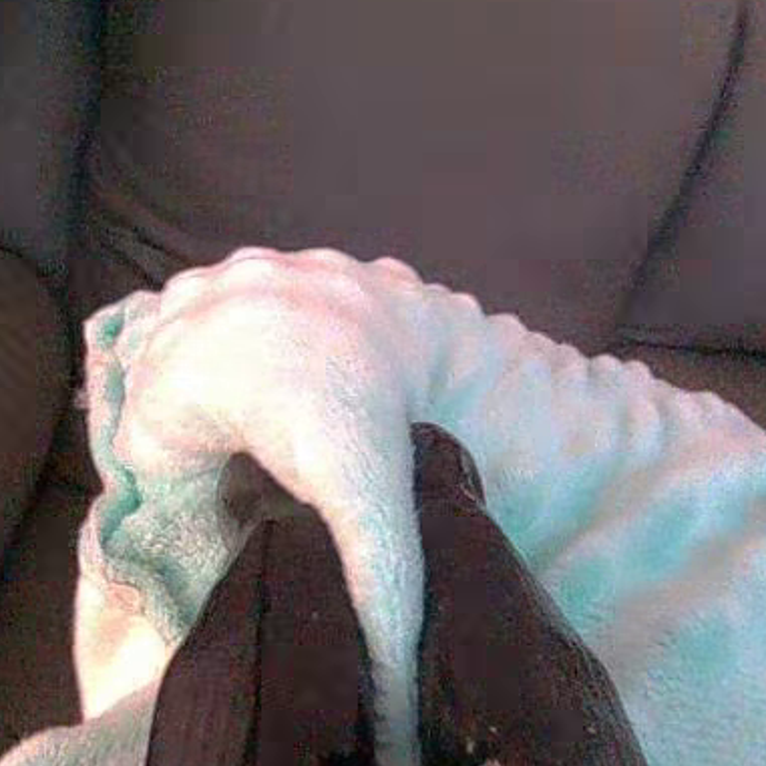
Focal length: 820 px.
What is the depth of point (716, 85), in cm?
66.4
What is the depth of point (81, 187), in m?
0.625
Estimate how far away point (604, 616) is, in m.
0.103
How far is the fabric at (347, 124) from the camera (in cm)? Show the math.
Actual size ≈ 47.6 cm
Endpoints: (101, 109), (695, 147)
Size in pixels = √((695 − 101)² + (147 − 109)²) = 595 px
Distance = focal length × actual size / size in pixels = 820 × 47.6 / 595 = 65.6 cm
